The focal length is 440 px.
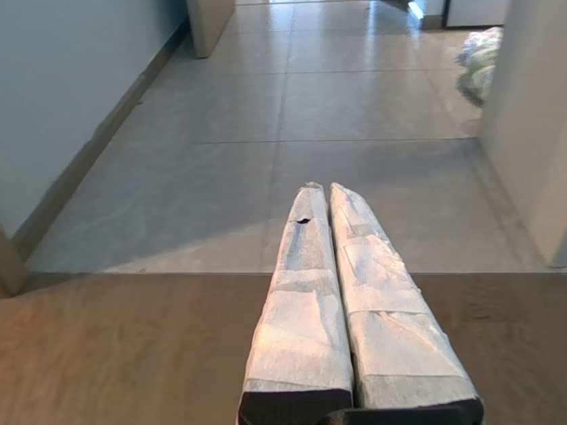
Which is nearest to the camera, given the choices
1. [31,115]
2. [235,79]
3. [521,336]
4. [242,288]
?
[521,336]

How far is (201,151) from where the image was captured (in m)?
1.507

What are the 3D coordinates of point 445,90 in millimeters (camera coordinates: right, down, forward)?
(663, -500, 1813)

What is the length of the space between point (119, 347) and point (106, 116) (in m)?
0.976

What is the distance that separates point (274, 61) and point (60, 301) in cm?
155.9

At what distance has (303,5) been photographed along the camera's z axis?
295.3 cm

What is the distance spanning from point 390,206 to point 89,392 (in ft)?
2.784

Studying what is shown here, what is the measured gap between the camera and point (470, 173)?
52.50 inches

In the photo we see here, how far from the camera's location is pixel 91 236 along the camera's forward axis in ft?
3.860

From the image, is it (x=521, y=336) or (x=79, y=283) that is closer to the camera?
(x=521, y=336)

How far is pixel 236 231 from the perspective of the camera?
1.174m

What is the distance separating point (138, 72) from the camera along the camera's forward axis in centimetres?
188.2

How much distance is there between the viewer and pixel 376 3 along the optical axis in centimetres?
293.3

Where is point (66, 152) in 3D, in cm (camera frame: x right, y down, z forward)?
(-65.0, -17.9, 132.8)

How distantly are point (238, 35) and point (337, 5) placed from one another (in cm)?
81.2

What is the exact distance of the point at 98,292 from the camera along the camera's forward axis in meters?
1.020

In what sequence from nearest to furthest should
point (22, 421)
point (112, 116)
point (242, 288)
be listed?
point (22, 421)
point (242, 288)
point (112, 116)

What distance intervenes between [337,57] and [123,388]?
1.822m

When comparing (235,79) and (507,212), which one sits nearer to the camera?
(507,212)

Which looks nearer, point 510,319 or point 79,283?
point 510,319

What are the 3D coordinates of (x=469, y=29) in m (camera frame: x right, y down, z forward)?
(1.015, -0.998, 2.411)

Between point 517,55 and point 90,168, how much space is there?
1.315m

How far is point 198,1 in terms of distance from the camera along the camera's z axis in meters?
2.043
